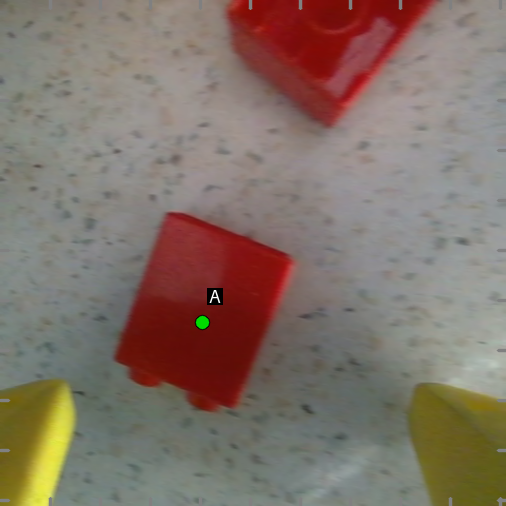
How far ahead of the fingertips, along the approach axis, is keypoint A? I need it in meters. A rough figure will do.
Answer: 0.01 m.
